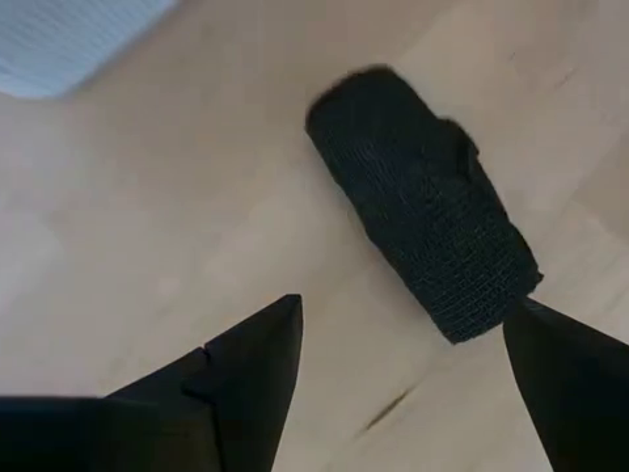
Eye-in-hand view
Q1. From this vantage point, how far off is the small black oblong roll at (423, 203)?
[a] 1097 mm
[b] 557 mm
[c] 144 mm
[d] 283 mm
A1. [c] 144 mm

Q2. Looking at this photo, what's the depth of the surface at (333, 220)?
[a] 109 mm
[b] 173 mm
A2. [b] 173 mm

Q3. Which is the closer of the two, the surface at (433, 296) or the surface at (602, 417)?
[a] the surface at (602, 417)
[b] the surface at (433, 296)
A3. [a] the surface at (602, 417)

